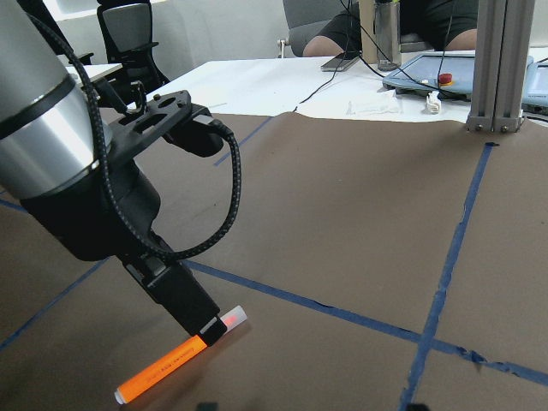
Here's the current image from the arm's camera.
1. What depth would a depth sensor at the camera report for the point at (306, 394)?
31.8 centimeters.
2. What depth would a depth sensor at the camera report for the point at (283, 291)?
41.3 centimeters.
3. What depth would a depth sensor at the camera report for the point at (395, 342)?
33.9 centimeters.
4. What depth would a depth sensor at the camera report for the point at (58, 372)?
38.6 centimeters.
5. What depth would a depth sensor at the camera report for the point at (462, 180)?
50.3 centimeters.
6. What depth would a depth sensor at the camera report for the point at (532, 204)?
44.1 centimeters.
